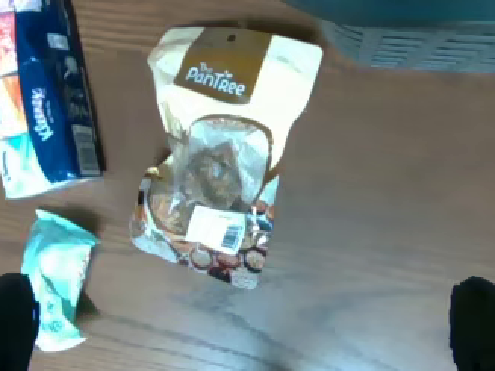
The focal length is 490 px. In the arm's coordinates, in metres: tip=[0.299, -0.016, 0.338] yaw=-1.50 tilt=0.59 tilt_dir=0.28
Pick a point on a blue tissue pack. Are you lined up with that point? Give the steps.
Blue tissue pack: pixel (28, 37)
Spot straight below the gripper: (293, 211)
Gap right in the picture ≈ -0.229 m
Gap up in the picture ≈ 0.149 m
Picture right, in the arm's axes = (cos(yaw), sin(yaw)) = (cos(-1.50), sin(-1.50)) = (0.071, -0.997)
Picture up, in the arm's axes = (-sin(yaw), cos(yaw)) = (0.997, 0.071)
Move = gap right · picture right + gap up · picture up = -0.229 · (0.071, -0.997) + 0.149 · (0.997, 0.071) = (0.132, 0.239) m
New position = tip + move = (0.299, -0.016) + (0.132, 0.239) = (0.431, 0.223) m
Length of the move = √(0.132² + 0.239²) = 0.273 m
Lined up (within 0.02 m)? 0.273 ≥ 0.02, so no
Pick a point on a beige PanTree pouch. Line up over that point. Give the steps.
Beige PanTree pouch: pixel (232, 73)
Spot straight below the gripper: (293, 211)
Gap right in the picture ≈ -0.049 m
Gap up in the picture ≈ 0.114 m
Picture right, in the arm's axes = (cos(yaw), sin(yaw)) = (cos(-1.50), sin(-1.50)) = (0.071, -0.997)
Picture up, in the arm's axes = (-sin(yaw), cos(yaw)) = (0.997, 0.071)
Move = gap right · picture right + gap up · picture up = -0.049 · (0.071, -0.997) + 0.114 · (0.997, 0.071) = (0.110, 0.057) m
New position = tip + move = (0.299, -0.016) + (0.110, 0.057) = (0.409, 0.041) m
Length of the move = √(0.110² + 0.057²) = 0.124 m
Lined up before moving (within 0.02 m)? 0.124 ≥ 0.02, so no
